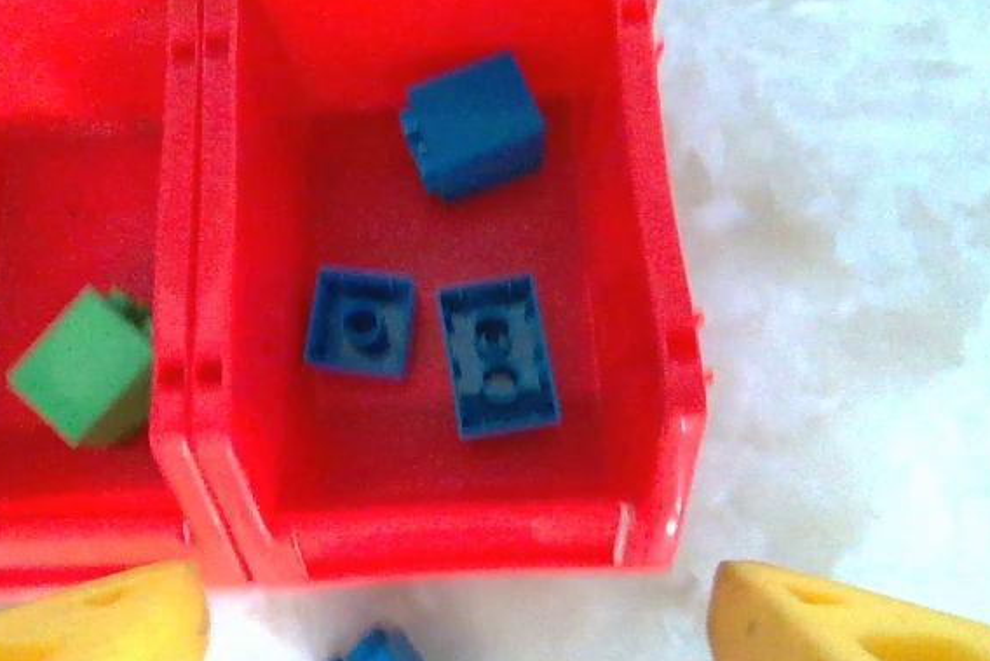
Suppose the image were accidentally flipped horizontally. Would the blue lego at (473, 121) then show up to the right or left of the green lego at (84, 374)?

left

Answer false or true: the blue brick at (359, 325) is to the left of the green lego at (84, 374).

false

